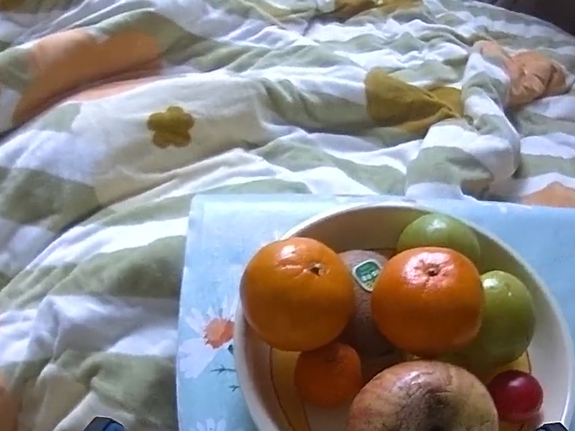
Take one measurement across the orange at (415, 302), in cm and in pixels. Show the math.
True size ≈ 5.6 cm
Edge pixels: (371, 302), (483, 302)
Size in the image = 483 - 371 = 112 px
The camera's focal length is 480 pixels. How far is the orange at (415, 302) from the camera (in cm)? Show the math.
Distance = focal length * true size / size in the image = 480 * 5.6 / 112 = 24.0 cm
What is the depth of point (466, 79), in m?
0.767
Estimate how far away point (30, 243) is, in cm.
51.7
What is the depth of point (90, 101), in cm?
59.3
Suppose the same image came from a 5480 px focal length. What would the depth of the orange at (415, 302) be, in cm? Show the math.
Distance = focal length * true size / size in the image = 5480 * 5.6 / 112 = 274.0 cm
